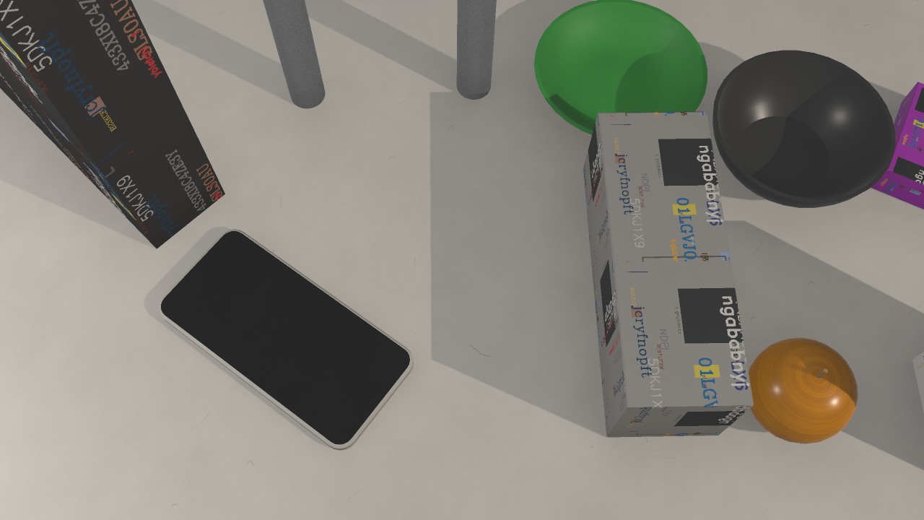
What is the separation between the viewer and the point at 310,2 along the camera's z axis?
68.0cm

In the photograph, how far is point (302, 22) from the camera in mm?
562

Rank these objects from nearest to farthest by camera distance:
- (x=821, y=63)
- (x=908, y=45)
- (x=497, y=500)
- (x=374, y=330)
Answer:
(x=497, y=500) → (x=374, y=330) → (x=821, y=63) → (x=908, y=45)

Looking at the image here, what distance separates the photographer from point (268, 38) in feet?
2.18

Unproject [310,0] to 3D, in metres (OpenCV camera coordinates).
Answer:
(-0.117, -0.200, 0.681)

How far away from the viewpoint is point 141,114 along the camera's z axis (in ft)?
1.61

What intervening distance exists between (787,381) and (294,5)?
1.211 ft

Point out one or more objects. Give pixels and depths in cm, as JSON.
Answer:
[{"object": "phone", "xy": [287, 338], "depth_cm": 55.8}, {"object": "bowl", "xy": [802, 129], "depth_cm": 63.1}]

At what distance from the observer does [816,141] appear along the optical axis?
627mm

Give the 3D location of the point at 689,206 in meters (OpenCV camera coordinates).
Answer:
(0.136, -0.032, 0.528)

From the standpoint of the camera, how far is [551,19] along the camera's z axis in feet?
2.21

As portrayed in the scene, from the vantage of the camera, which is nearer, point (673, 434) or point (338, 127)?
point (673, 434)

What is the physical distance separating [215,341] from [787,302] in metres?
0.37

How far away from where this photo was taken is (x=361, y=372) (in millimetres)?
549

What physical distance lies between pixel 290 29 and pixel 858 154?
1.282 ft

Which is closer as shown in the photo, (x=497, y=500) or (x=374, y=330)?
(x=497, y=500)

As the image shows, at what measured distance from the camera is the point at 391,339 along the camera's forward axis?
21.98 inches

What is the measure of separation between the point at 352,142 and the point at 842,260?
0.35m
